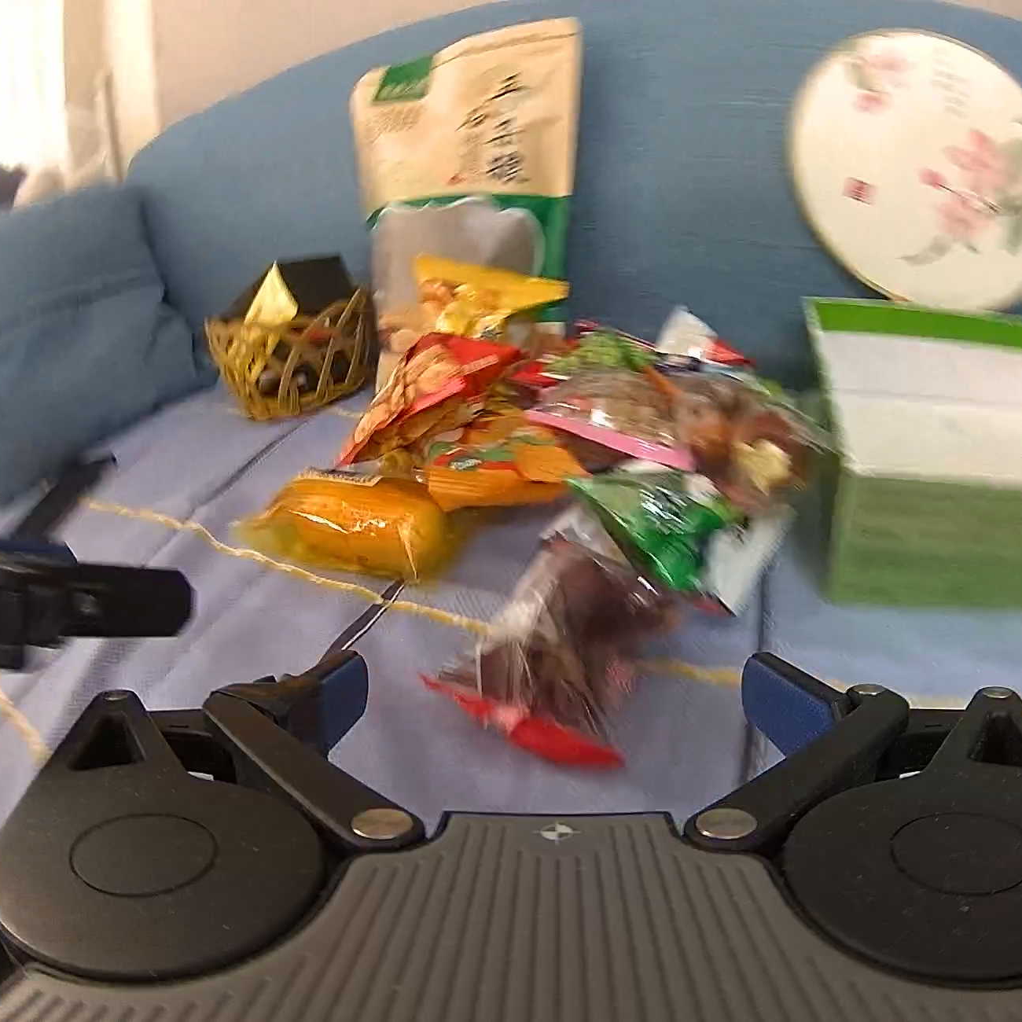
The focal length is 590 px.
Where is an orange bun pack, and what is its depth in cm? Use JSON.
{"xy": [359, 527], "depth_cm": 23.7}
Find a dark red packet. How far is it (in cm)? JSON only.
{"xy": [556, 653], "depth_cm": 17.1}
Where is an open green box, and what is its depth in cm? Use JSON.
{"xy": [1012, 543], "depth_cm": 17.2}
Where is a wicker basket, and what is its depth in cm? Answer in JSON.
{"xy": [296, 362], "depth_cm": 38.2}
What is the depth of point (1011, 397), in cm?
31.3
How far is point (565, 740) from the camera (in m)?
0.17
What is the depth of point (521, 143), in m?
0.33
